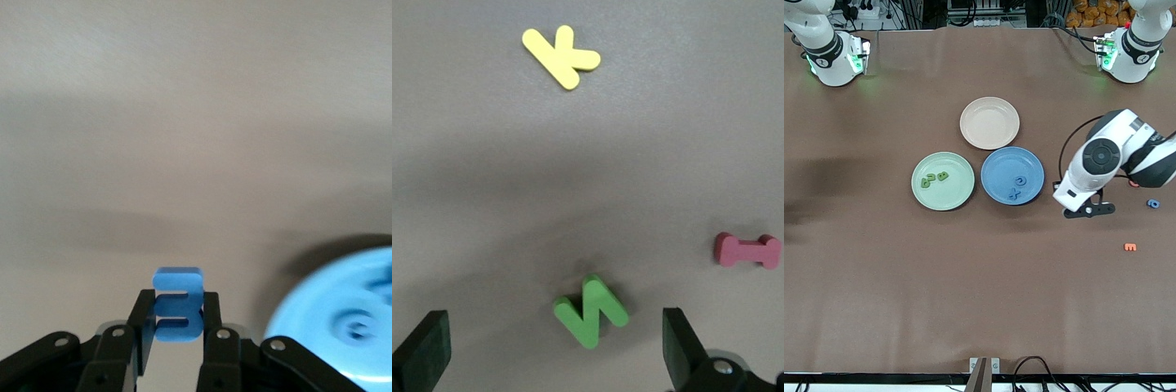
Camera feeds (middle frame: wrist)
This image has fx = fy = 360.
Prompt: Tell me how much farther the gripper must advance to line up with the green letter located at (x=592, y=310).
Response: Roughly 23 millimetres

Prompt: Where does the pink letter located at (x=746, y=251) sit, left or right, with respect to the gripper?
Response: Right

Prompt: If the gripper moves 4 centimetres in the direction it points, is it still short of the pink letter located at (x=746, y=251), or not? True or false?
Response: False

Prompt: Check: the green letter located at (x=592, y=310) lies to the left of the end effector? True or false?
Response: False

